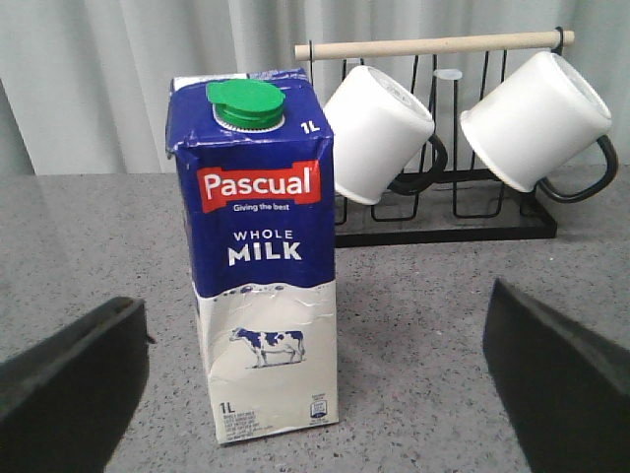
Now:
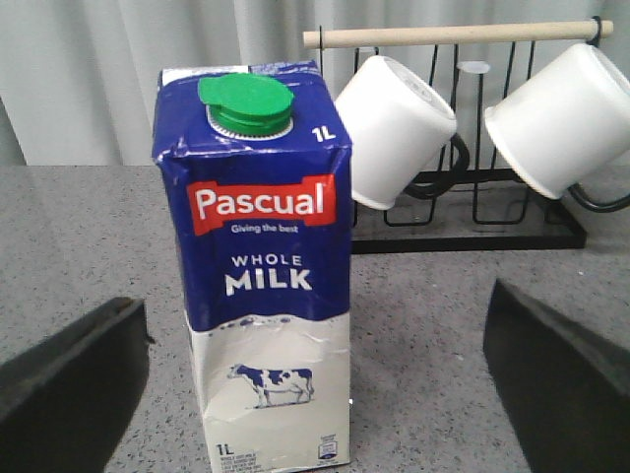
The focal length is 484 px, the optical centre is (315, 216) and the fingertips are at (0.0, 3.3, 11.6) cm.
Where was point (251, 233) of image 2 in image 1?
[250, 211]
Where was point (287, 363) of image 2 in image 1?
[282, 326]
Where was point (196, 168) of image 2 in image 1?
[204, 156]
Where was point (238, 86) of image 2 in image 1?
[239, 89]
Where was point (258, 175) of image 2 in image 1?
[256, 162]
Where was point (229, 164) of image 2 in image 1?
[232, 152]
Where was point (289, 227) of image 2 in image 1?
[282, 205]
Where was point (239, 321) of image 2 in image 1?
[240, 289]
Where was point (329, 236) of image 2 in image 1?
[315, 213]
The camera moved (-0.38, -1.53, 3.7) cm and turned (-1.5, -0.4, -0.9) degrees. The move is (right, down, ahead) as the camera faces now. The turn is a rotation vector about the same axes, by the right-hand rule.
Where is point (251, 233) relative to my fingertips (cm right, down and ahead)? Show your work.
Match in image 1: (250, 211)
Lens distortion: small
Corrected for the turn = (250, 211) rotated by (1.5, 0.4, 0.9) degrees = (254, 197)
Disparity in y = 197 - 233 = -36 px
Pixels from centre = 197 - 216 = -19 px
Depth = (focal length × move down - pixels from centre × move ahead) / disparity = (484 × (-1.53) - (-19) × 3.7) / (-36) = (-740.52 - (-70.3)) / (-36) = -670.22 / (-36) = 18.6 cm
Right of the camera = (x - centre x) × depth / focal length = (251 - 315) × 18.6 / 484 = -2.5 cm
Down from the camera = (y - centre y) × depth / focal length = (233 - 216) × 18.6 / 484 = 0.7 cm
From the fingertips = (right, down, depth) - fingertips = (-2.5, 0.7, 18.6) - (0.0, 3.3, 11.6) = (-2.5, -2.6, 7.0) cm
Is that point where the fingertips would close? no
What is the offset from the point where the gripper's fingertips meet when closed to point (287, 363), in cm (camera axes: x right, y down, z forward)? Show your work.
Match in image 1: (282, 326)
Lens distortion: small
Corrected for the turn = (282, 326) rotated by (1.5, 0.4, 0.9) degrees = (284, 312)
Disparity in y = 312 - 363 = -51 px
Pixels from centre = 312 - 216 = 96 px
Depth = (focal length × move down - pixels from centre × move ahead) / disparity = (484 × (-1.53) - 96 × 3.7) / (-51) = (-740.52 - 355.2) / (-51) = -1095.72 / (-51) = 21.5 cm
Right of the camera = (x - centre x) × depth / focal length = (287 - 315) × 21.5 / 484 = -1.2 cm
Down from the camera = (y - centre y) × depth / focal length = (363 - 216) × 21.5 / 484 = 6.5 cm
From the fingertips = (right, down, depth) - fingertips = (-1.2, 6.5, 21.5) - (0.0, 3.3, 11.6) = (-1.2, 3.2, 9.9) cm
Is that point where the fingertips would close? no
